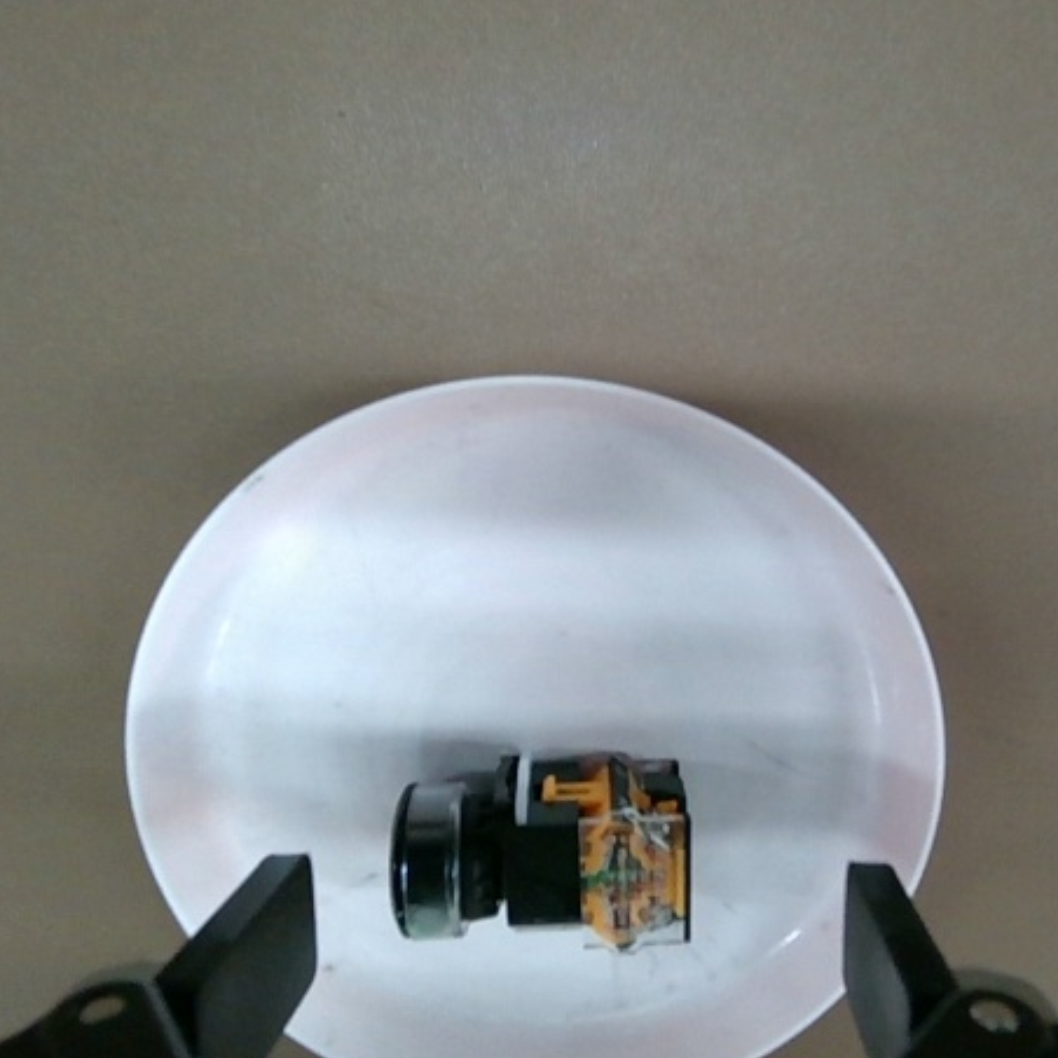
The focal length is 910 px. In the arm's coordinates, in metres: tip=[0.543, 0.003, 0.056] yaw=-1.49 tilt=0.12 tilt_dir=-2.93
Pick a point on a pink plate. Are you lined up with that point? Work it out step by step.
Pink plate: at (527, 551)
Spot straight below the gripper: (596, 746)
Gap right in the image ≈ -0.015 m
Gap up in the image ≈ 0.048 m
Image right, in the arm's axes = (cos(yaw), sin(yaw)) = (cos(-1.49), sin(-1.49)) = (0.081, -0.997)
Image up, in the arm's axes = (-sin(yaw), cos(yaw)) = (0.997, 0.081)
Move = gap right × image right + gap up × image up = -0.015 × (0.081, -0.997) + 0.048 × (0.997, 0.081) = (0.047, 0.019) m
Target = tip + move = (0.543, 0.003) + (0.047, 0.019) = (0.590, 0.022) m
Distance to move = √(0.047² + 0.019²) = 0.051 m
Lined up (within 0.02 m)? 0.051 ≥ 0.02, so no
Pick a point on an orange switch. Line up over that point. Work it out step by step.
Orange switch: at (546, 871)
Spot straight below the gripper: (596, 746)
Gap right in the image ≈ -0.012 m
Gap up in the image ≈ -0.018 m
Image right, in the arm's axes = (cos(yaw), sin(yaw)) = (cos(-1.49), sin(-1.49)) = (0.081, -0.997)
Image up, in the arm's axes = (-sin(yaw), cos(yaw)) = (0.997, 0.081)
Move = gap right × image right + gap up × image up = -0.012 × (0.081, -0.997) + (-0.018) × (0.997, 0.081) = (-0.019, 0.011) m
Target = tip + move = (0.543, 0.003) + (-0.019, 0.011) = (0.524, 0.014) m
Distance to move = √((-0.019)² + 0.011²) = 0.022 m
Lined up before moving (within 0.02 m)? 0.022 ≥ 0.02, so no
